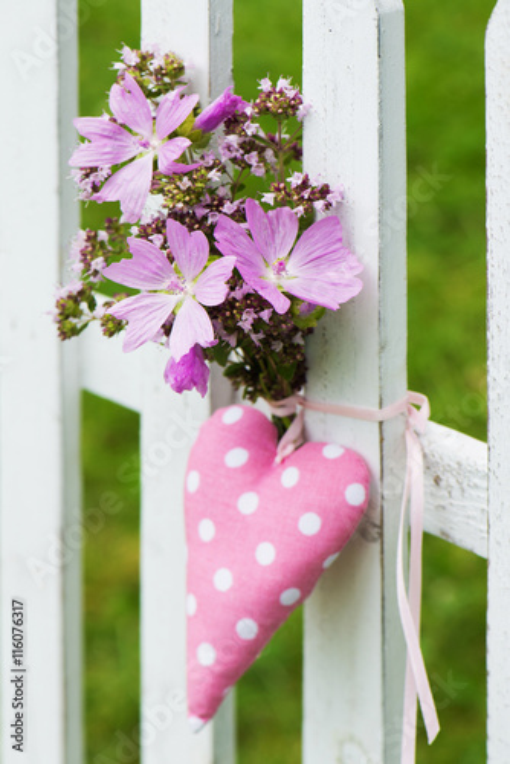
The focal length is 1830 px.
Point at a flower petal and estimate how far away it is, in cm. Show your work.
Location: (322, 291)
Edge pixels: (281, 284), (358, 292)
Size in pixels = sqrt((358 - 281)^2 + (292 - 284)^2) = 77 px
True size ≈ 3.2 cm
Depth = focal length * true size / size in pixels = 1830 * 3.2 / 77 = 76.1 cm
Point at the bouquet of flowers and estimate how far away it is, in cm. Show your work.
Location: (206, 231)
Edge pixels: (136, 51), (271, 399)
Size in pixels = sqrt((271 - 136)^2 + (399 - 51)^2) = 373 px
True size ≈ 15.8 cm
Depth = focal length * true size / size in pixels = 1830 * 15.8 / 373 = 77.5 cm
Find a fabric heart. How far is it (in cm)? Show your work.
Location: (255, 541)
Edge pixels: (194, 728), (274, 428)
Size in pixels = sqrt((274 - 194)^2 + (728 - 428)^2) = 310 px
True size ≈ 14.0 cm
Depth = focal length * true size / size in pixels = 1830 * 14.0 / 310 = 82.6 cm
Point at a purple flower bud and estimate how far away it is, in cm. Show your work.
Location: (219, 110)
Edge pixels: (196, 129), (240, 97)
Size in pixels = sqrt((240 - 196)^2 + (129 - 97)^2) = 54 px
True size ≈ 2.3 cm
Depth = focal length * true size / size in pixels = 1830 * 2.3 / 54 = 77.9 cm
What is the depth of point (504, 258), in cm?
72.8
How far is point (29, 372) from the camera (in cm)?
102.6
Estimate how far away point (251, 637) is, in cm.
83.0
